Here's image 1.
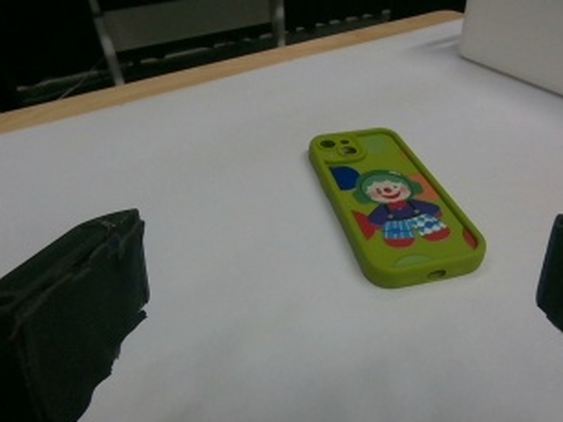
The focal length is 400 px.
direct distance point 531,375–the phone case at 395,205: 0.121 m
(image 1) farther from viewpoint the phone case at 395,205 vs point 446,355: the phone case at 395,205
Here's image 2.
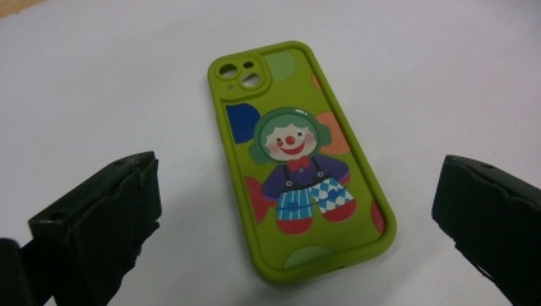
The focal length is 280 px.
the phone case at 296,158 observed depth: 0.158 m
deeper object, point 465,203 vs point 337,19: point 337,19
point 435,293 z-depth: 0.133 m
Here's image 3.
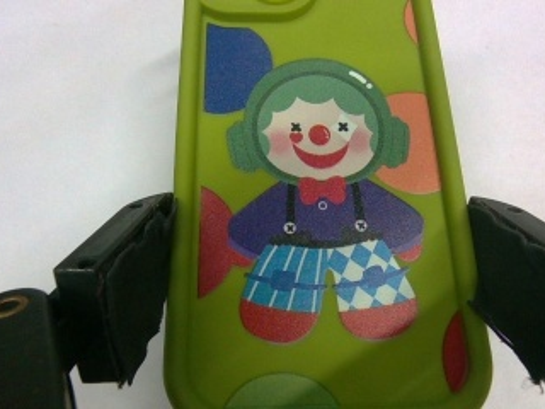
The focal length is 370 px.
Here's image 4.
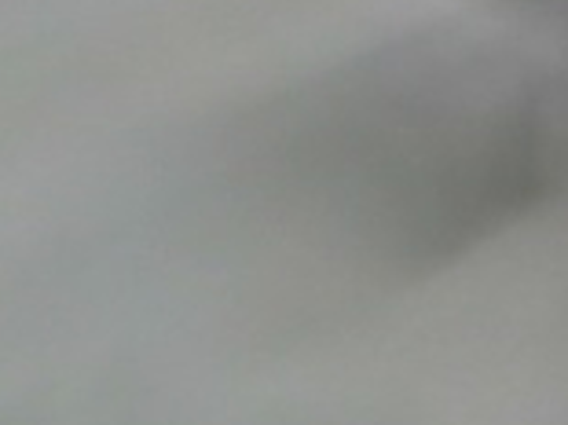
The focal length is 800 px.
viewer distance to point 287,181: 0.288 m
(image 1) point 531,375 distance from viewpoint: 0.179 m
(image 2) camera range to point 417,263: 0.140 m
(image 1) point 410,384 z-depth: 0.179 m
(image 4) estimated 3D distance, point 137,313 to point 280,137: 0.100 m
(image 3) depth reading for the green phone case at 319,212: 0.087 m
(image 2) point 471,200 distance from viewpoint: 0.064 m
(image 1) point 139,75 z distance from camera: 1.981 m
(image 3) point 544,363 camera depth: 0.061 m
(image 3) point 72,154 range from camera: 0.166 m
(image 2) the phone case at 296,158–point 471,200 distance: 0.100 m
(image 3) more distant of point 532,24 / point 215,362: point 532,24
